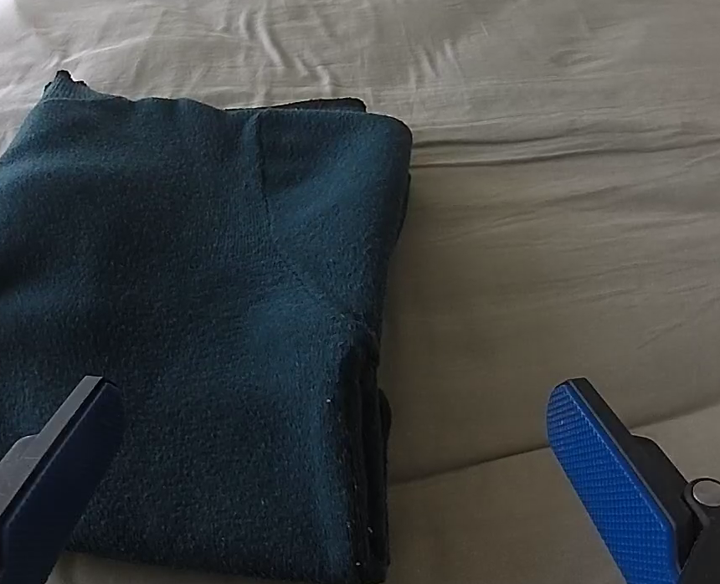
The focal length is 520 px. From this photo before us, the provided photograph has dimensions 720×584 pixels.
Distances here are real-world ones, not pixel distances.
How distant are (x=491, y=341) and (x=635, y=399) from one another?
2.99 inches

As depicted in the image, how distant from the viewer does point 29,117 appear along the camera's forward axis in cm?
27.9

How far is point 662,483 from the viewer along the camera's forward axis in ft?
0.231

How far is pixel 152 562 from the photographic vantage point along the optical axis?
6.42 inches

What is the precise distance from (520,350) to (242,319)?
12.4 cm

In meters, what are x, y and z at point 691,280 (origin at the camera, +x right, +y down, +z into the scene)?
(0.181, 0.000, 0.238)

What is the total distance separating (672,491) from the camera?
0.068 metres

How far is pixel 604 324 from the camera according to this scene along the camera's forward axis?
0.756 feet

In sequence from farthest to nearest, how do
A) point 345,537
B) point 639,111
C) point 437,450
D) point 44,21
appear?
point 44,21 → point 639,111 → point 437,450 → point 345,537

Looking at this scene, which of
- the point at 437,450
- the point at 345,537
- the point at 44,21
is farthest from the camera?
the point at 44,21

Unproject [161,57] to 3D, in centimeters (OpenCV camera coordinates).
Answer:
(-16.4, -19.0, 36.7)

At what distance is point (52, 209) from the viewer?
225 mm

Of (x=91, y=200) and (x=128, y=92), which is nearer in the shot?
(x=91, y=200)

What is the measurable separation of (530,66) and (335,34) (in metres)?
0.157

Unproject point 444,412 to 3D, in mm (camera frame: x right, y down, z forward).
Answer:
(37, 52, 216)

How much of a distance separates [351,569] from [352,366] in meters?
0.068

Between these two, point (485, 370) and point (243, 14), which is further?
point (243, 14)

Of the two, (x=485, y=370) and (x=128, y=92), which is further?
(x=128, y=92)

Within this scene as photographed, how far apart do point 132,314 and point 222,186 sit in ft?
0.271

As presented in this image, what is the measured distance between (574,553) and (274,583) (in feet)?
0.392

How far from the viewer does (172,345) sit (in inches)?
7.92

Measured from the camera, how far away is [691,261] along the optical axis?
0.244 metres

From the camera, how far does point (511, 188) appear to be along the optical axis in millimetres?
278
